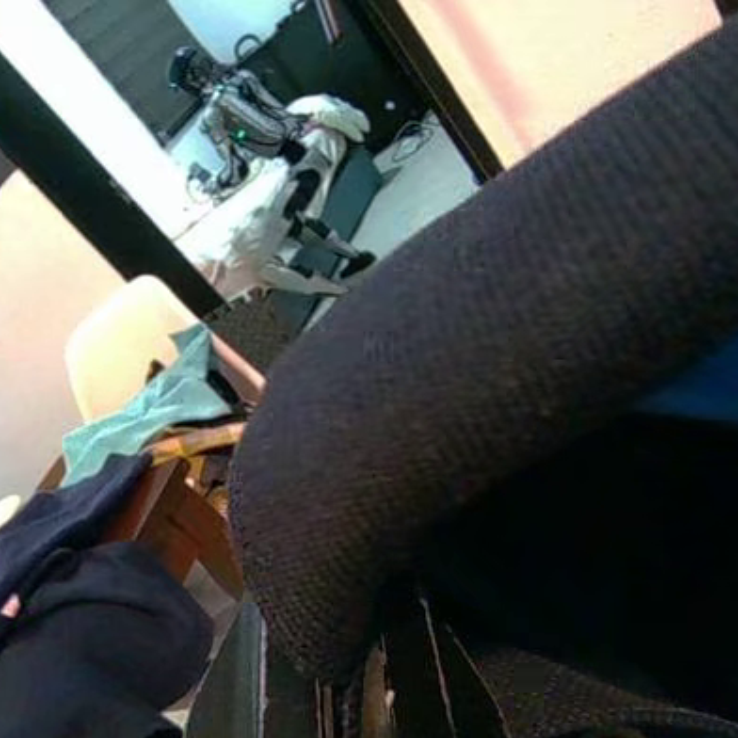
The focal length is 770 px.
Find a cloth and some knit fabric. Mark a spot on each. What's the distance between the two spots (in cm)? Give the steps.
Cloth: pixel (179, 396), depth ≈ 104.6 cm
Knit fabric: pixel (697, 196), depth ≈ 5.4 cm
Difference across the image ≈ 17.6 cm
Depth difference = 104.6 - 5.4 = 99.2 cm
Straight-line distance = √(difference across the image² + depth difference²) = √(17.6² + 99.2²) = 100.7 cm
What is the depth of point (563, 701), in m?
0.091
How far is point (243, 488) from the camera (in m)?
0.073
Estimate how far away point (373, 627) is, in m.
0.071
